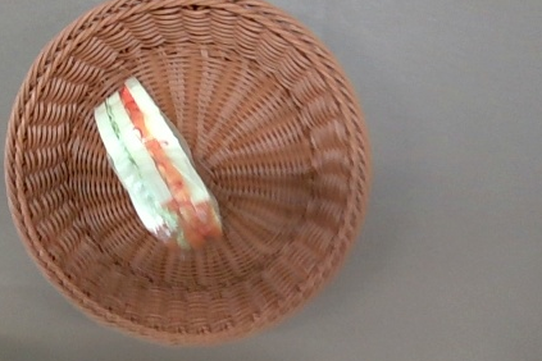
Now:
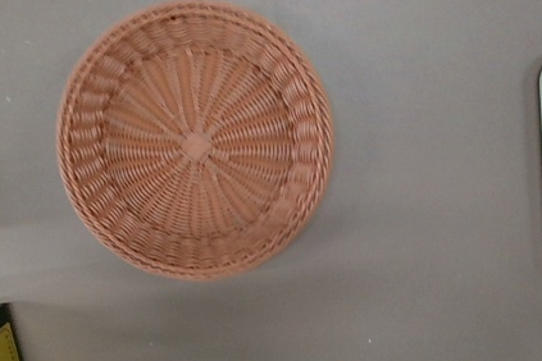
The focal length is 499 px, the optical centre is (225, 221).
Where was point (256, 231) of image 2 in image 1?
[245, 294]
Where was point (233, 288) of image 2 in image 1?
[200, 348]
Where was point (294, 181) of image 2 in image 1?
[303, 243]
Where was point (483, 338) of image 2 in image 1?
out of view
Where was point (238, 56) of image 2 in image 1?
[267, 73]
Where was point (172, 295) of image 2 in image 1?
[124, 342]
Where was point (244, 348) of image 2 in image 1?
out of view
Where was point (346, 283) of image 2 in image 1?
out of view
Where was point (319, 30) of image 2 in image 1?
[374, 61]
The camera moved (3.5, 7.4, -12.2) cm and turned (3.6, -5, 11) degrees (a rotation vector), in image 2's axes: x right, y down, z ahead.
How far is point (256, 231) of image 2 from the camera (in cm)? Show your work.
Match in image 1: (245, 294)
Lens distortion: small
Corrected for the turn = (245, 294) rotated by (-3.6, 5, -11) degrees = (306, 317)
Parallax in y = 317 - 231 = 86 px
Pixels from centre = 317 - 221 = 96 px
Depth = (focal length * move down - pixels from centre * move ahead) / parallax = (499 * 7.4 - 96 * (-12.2)) / 86 = (3692.6 - (-1171.2)) / 86 = 4863.8 / 86 = 56.6 cm
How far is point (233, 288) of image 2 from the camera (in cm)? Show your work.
Match in image 1: (200, 348)
Lens distortion: small
Corrected for the turn = (200, 348) rotated by (-3.6, 5, -11) degrees = (272, 380)
Parallax in y = 380 - 288 = 92 px
Pixels from centre = 380 - 221 = 159 px
Depth = (focal length * move down - pixels from centre * move ahead) / parallax = (499 * 7.4 - 159 * (-12.2)) / 92 = (3692.6 - (-1939.8)) / 92 = 5632.4 / 92 = 61.2 cm
